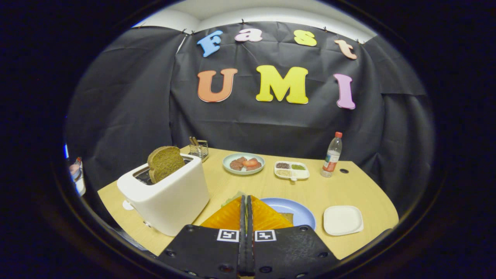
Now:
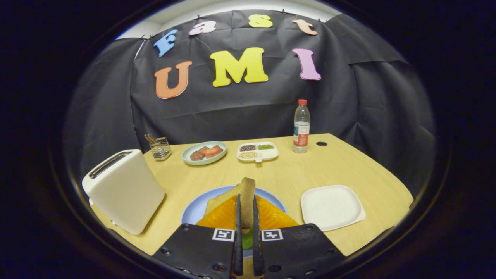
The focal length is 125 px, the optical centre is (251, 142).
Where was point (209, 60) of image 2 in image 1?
[255, 72]
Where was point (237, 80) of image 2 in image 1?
[279, 98]
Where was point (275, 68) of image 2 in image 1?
[315, 92]
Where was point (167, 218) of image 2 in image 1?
hidden
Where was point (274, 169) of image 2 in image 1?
[305, 187]
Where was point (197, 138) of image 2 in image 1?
[233, 146]
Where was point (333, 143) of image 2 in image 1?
[353, 171]
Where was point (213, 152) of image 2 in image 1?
[252, 164]
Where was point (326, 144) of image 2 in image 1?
[348, 171]
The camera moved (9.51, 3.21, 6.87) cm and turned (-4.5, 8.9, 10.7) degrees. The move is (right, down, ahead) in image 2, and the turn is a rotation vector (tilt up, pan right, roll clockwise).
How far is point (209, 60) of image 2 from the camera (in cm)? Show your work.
Same point in image 1: (255, 72)
Lens distortion: too large to triangulate
Depth by eye ≈ 61.9 cm
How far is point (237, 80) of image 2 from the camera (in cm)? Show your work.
Same point in image 1: (279, 98)
Lens distortion: too large to triangulate
Depth by eye ≈ 69.2 cm
